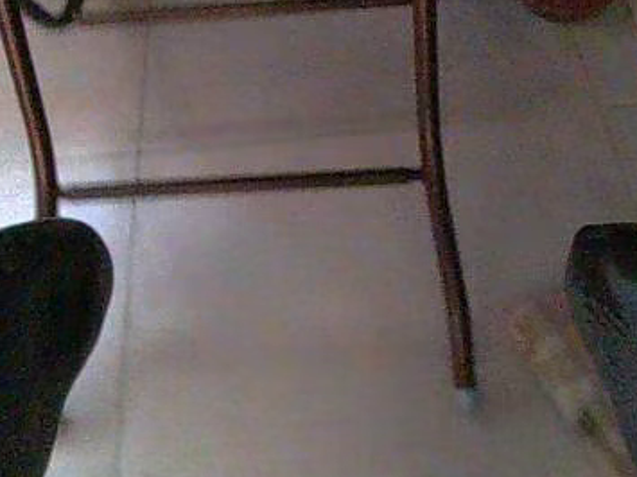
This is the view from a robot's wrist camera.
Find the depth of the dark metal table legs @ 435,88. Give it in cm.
63.9 cm
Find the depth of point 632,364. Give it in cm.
8.9 cm
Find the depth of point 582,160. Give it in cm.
79.5 cm
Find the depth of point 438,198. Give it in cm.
65.7 cm
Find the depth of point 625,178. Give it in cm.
77.9 cm
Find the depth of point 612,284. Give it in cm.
9.2 cm
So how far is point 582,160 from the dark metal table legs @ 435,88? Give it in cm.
24.8 cm
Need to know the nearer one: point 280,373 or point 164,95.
point 280,373
